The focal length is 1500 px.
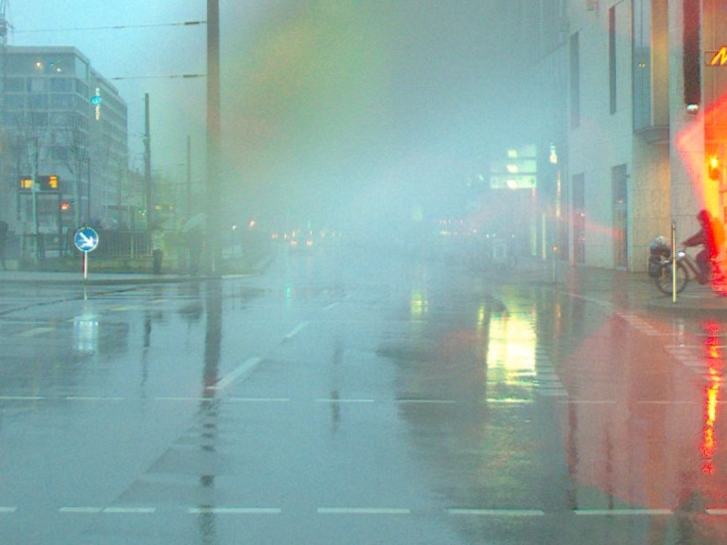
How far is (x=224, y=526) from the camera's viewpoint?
7662 millimetres

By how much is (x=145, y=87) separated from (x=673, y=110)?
53.9ft

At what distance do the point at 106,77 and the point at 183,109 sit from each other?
7.07 ft

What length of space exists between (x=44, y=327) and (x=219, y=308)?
769 cm

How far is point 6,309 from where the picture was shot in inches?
1535

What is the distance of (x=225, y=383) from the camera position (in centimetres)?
1410

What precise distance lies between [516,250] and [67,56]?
22.8 metres

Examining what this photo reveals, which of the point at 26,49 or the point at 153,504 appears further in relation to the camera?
the point at 26,49

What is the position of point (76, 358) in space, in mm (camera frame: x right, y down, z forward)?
(-7490, 2132, 39317)

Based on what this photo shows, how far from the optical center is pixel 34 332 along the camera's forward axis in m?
39.2

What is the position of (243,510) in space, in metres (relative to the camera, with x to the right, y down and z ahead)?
(-0.64, 1.20, 7.97)

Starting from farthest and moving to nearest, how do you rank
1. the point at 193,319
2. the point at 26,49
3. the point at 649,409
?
the point at 649,409 → the point at 193,319 → the point at 26,49

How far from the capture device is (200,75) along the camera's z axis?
150 feet

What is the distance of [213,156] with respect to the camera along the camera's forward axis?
45549mm

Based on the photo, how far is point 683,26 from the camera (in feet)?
147

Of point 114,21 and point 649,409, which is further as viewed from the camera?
point 649,409

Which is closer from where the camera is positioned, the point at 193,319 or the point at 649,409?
the point at 193,319

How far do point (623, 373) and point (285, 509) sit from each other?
45211 millimetres

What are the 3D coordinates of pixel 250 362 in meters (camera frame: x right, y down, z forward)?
(-1.17, 0.90, 15.60)

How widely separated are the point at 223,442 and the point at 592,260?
49.0 m

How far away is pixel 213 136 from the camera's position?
45.6m

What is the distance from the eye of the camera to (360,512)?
780 centimetres

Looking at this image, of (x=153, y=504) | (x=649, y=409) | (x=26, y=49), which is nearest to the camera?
(x=153, y=504)
